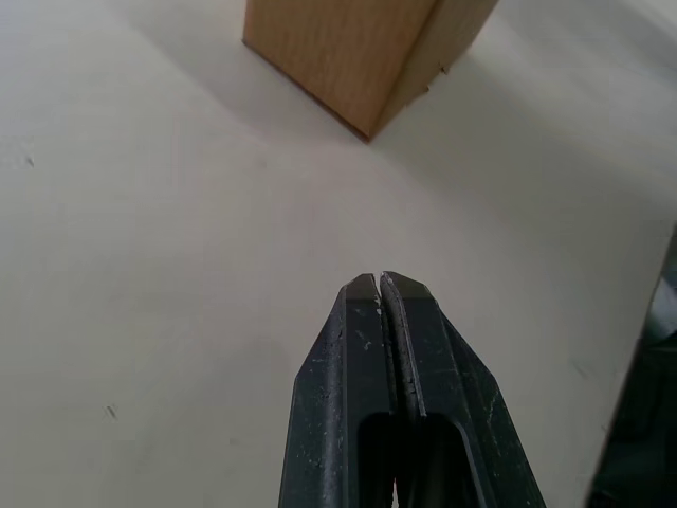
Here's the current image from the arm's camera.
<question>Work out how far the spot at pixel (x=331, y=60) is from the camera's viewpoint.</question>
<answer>16 cm</answer>
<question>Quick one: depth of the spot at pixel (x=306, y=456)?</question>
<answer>6 cm</answer>
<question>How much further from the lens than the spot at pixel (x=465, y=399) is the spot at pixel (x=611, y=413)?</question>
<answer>9 cm</answer>
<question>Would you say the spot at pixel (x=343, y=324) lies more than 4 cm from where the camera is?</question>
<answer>yes</answer>
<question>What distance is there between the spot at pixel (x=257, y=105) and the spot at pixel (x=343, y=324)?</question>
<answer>12 cm</answer>
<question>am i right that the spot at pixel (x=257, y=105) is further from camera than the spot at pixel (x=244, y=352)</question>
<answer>yes</answer>
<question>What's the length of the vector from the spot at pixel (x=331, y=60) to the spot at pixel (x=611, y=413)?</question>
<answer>17 cm</answer>
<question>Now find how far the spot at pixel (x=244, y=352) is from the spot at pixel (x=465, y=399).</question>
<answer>7 cm</answer>
